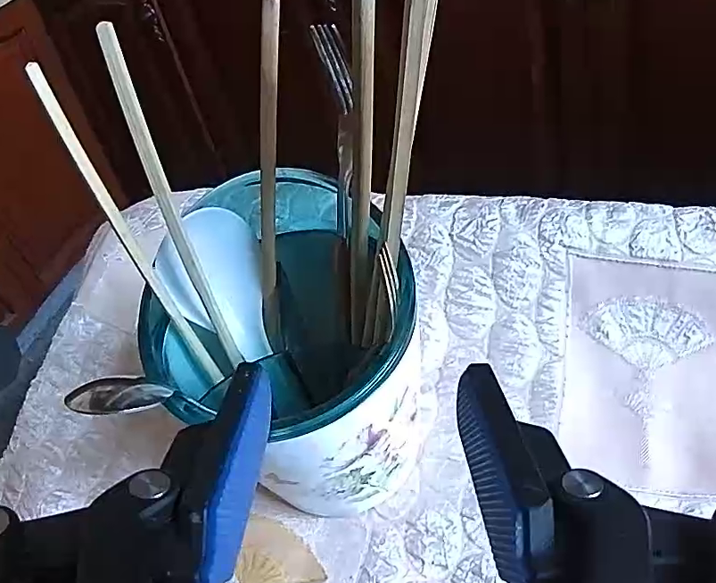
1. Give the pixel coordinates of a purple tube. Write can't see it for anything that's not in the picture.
can't see it
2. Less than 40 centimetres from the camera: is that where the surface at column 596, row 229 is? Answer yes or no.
Yes.
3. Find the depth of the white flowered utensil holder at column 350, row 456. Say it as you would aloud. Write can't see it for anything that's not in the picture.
Twenty-two centimetres.
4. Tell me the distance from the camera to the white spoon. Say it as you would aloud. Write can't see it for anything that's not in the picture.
Twenty-five centimetres.
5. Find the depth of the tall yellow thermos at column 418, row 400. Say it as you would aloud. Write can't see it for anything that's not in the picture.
can't see it
